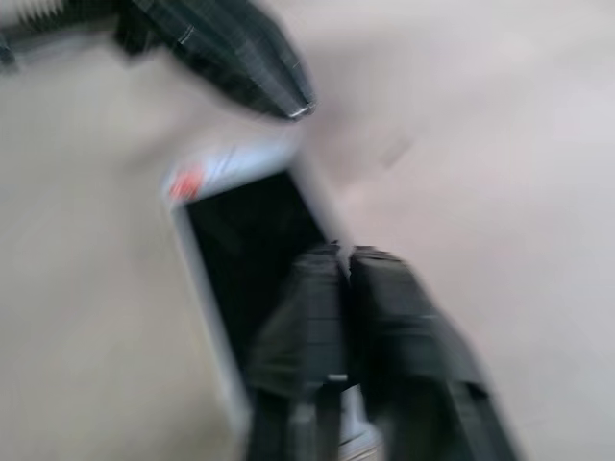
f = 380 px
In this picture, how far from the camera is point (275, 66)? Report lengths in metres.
0.126 metres.
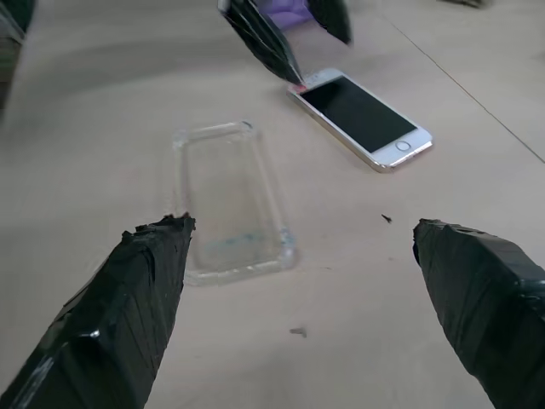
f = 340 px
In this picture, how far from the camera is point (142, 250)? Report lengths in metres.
0.072 metres.
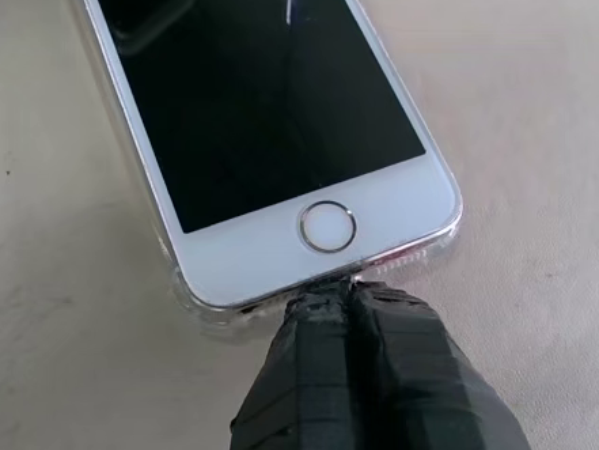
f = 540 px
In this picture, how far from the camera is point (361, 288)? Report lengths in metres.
0.091 metres.
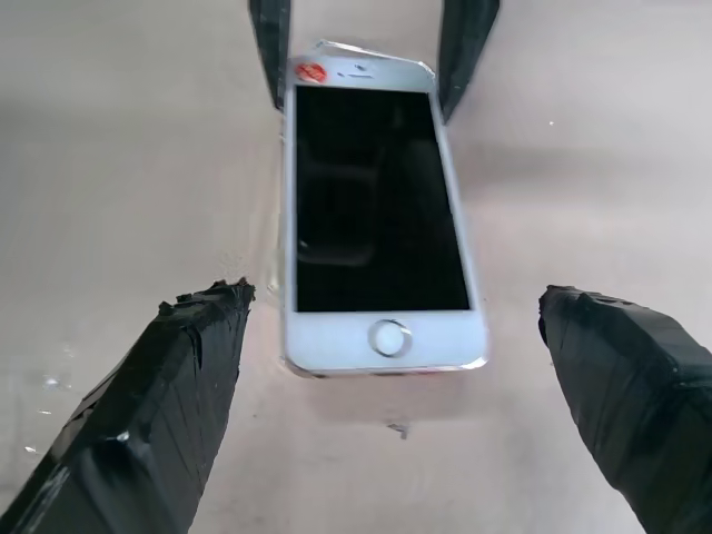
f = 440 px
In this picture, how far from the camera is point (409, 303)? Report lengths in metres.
0.130 metres.
